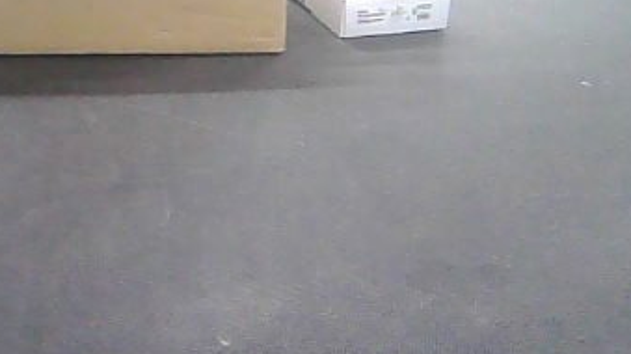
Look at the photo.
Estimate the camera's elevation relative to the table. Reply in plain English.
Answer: The camera is at 30.5 cm.
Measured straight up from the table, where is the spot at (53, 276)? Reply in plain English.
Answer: It's 0.0 cm up.
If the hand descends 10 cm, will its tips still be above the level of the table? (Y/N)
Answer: Y.
